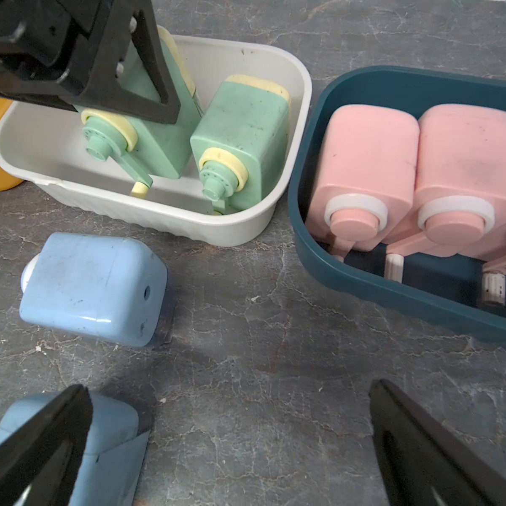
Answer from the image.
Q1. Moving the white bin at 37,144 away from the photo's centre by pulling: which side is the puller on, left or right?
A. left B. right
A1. A.

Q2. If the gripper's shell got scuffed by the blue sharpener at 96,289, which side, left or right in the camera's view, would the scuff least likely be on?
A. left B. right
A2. B.

